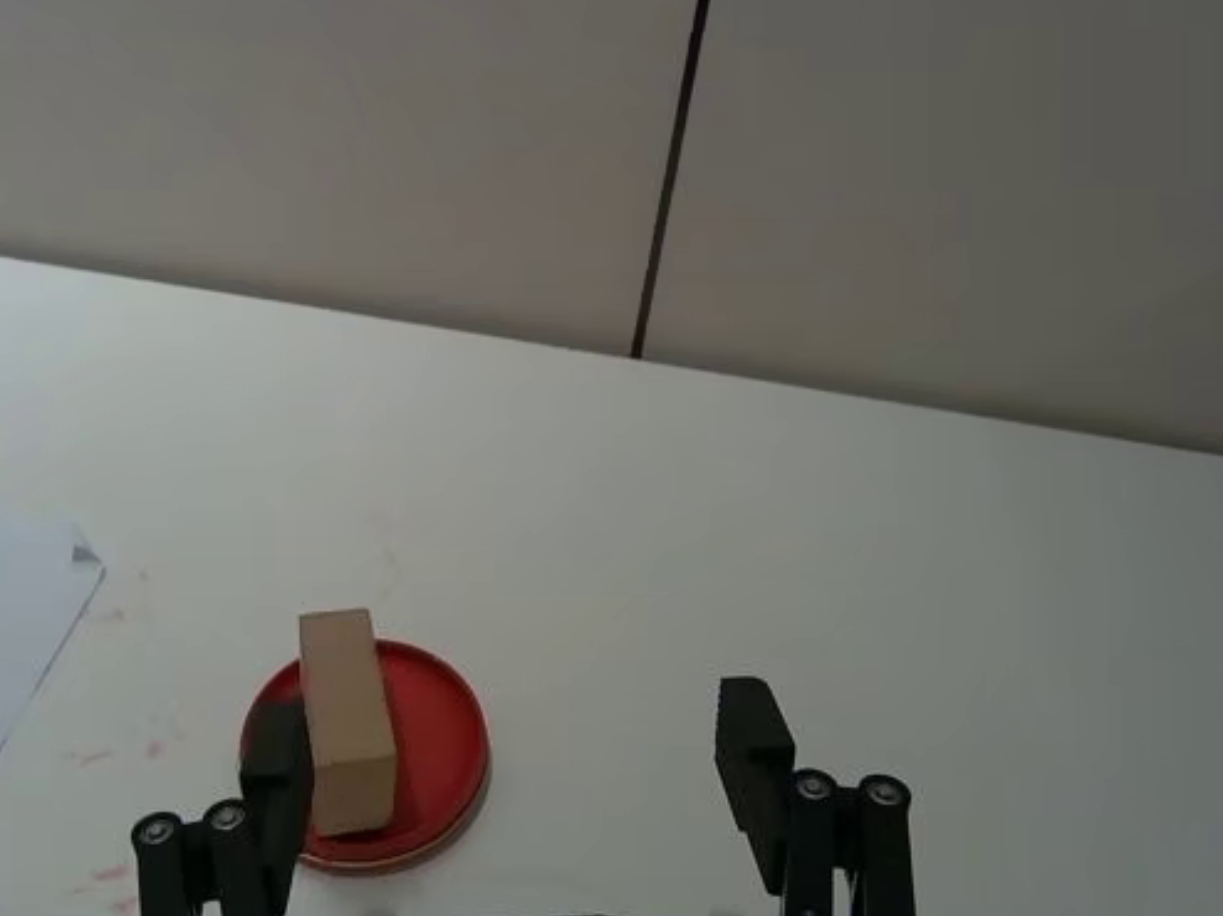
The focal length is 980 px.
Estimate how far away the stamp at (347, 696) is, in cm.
23.5
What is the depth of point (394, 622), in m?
0.303
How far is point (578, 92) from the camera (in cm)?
35.2
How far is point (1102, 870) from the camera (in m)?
0.255
